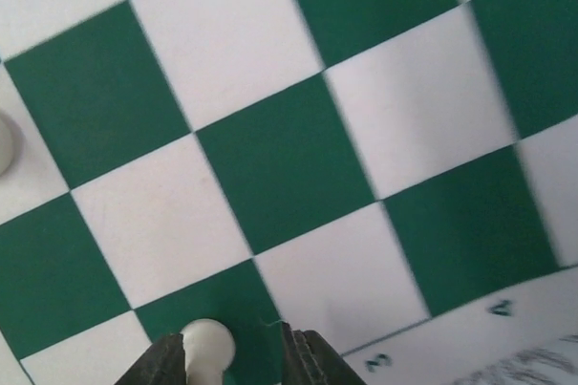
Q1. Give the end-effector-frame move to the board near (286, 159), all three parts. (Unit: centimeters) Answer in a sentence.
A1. Reaching the board means the fingers travel 1.1 cm right, 3.7 cm up and 3.2 cm forward.

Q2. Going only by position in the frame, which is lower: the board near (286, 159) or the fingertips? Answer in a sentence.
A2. The fingertips are lower in the frame.

